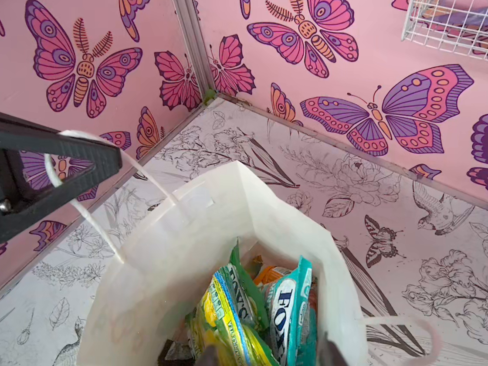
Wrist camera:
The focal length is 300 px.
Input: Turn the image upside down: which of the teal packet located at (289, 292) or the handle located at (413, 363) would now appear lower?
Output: The teal packet.
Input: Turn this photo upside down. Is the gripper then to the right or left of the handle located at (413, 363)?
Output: Right.
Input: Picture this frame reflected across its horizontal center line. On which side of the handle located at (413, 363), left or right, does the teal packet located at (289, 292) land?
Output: Left.
